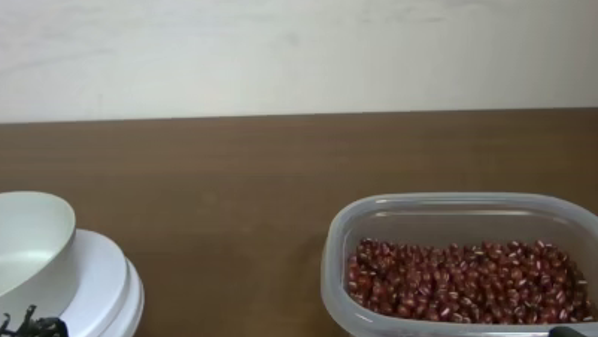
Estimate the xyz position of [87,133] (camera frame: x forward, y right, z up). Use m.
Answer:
(0.631, -0.274, 0.045)

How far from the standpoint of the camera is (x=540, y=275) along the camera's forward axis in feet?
0.908

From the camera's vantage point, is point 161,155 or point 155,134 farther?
point 155,134

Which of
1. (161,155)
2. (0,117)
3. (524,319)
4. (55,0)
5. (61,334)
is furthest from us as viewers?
(0,117)

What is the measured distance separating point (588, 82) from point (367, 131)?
0.896 feet

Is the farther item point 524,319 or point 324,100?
point 324,100

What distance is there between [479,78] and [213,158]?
1.090 feet

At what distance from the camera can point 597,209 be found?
408mm

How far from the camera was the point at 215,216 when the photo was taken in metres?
0.443

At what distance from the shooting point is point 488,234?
310 mm

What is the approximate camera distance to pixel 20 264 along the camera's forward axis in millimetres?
331

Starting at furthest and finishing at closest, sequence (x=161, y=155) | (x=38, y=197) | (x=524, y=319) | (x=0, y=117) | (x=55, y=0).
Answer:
(x=0, y=117) → (x=55, y=0) → (x=161, y=155) → (x=38, y=197) → (x=524, y=319)

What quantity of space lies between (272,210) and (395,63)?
0.859 feet

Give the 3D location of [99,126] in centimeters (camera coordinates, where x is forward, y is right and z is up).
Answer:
(65.3, -26.7, 5.7)

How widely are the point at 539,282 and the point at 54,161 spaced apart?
521 mm

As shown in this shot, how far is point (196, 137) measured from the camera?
597mm

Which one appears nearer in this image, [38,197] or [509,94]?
[38,197]

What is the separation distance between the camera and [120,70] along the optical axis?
2.073 feet

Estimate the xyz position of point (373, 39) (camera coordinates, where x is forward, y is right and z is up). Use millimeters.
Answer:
(577, 89, 154)

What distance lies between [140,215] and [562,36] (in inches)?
19.75

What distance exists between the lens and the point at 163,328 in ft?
1.082

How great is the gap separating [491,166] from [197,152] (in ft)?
1.050

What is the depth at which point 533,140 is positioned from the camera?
0.523 meters
